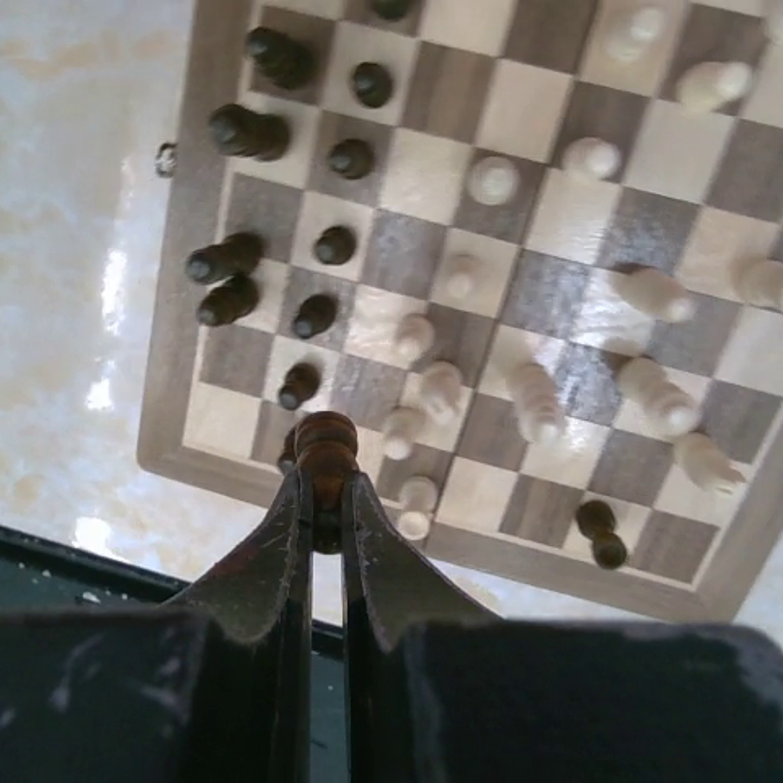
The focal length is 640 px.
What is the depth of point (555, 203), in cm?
24.1
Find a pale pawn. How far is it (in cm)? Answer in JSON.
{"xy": [669, 408], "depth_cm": 21.3}
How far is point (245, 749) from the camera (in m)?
0.042
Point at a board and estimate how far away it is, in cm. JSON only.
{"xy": [764, 178], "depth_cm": 22.8}
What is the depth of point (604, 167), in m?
0.222
